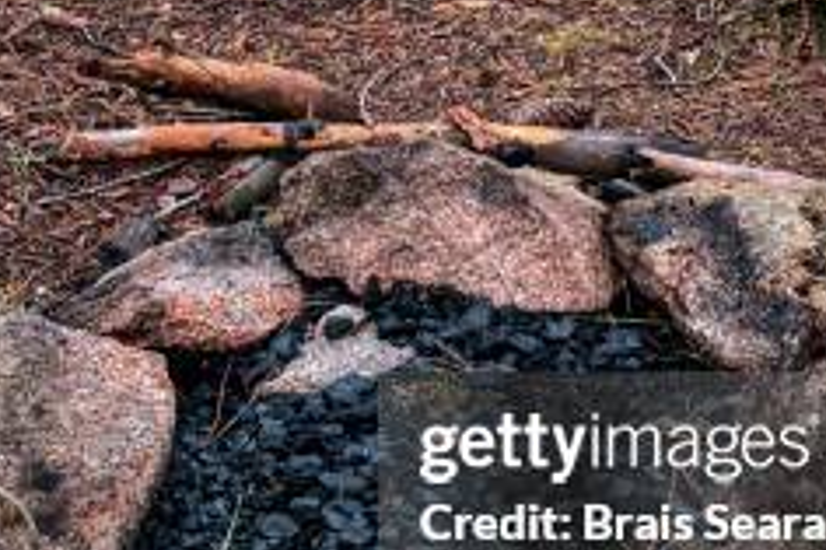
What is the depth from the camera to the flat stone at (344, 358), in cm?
213.9
